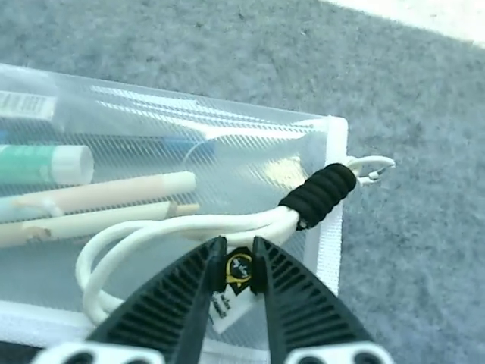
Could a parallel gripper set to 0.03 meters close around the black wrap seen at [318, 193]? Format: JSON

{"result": true}

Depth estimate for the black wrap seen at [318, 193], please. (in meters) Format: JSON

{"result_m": 0.148}

